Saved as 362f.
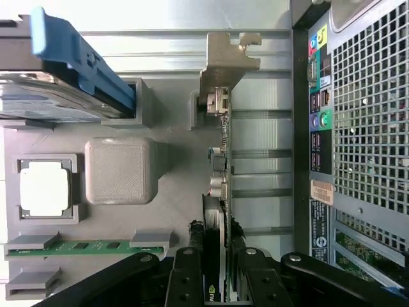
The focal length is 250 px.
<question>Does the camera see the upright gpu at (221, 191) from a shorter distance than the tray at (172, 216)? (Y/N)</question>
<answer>Y.</answer>
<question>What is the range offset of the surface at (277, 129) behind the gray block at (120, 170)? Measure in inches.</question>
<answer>5.9 in.</answer>
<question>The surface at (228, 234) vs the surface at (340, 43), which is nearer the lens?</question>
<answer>The surface at (228, 234).</answer>
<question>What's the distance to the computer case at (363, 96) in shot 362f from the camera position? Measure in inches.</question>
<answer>6.4 in.</answer>
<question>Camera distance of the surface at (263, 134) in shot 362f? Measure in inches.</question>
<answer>10.0 in.</answer>
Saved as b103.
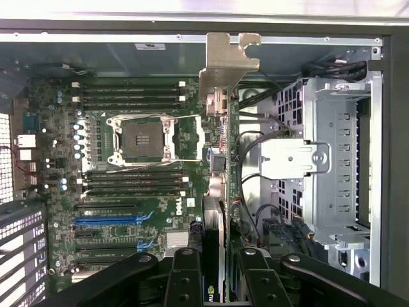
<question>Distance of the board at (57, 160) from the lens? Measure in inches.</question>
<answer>14.0 in.</answer>
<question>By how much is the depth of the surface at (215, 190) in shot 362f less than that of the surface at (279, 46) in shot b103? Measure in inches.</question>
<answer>3.4 in.</answer>
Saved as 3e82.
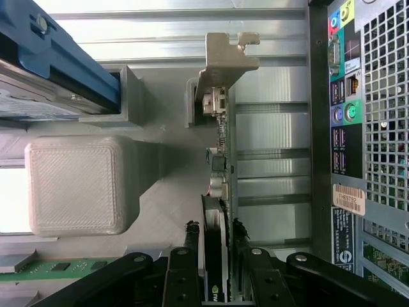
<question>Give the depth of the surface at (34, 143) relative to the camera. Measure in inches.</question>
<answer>2.7 in.</answer>
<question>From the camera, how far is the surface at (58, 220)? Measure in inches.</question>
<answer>2.7 in.</answer>
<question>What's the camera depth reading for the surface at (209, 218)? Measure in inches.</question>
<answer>5.5 in.</answer>
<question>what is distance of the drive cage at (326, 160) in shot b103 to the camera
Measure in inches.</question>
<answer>12.1 in.</answer>
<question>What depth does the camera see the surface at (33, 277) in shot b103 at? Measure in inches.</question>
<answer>13.1 in.</answer>
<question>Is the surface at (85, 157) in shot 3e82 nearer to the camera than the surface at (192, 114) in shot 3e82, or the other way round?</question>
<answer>The surface at (85, 157) in shot 3e82.</answer>
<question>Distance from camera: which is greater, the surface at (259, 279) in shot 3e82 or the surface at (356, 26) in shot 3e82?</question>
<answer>The surface at (356, 26) in shot 3e82.</answer>
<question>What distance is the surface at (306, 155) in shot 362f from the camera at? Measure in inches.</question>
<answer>9.4 in.</answer>
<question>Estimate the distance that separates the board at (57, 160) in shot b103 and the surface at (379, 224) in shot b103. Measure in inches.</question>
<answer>15.8 in.</answer>
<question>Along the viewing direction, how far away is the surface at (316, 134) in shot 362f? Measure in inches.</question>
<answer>8.9 in.</answer>
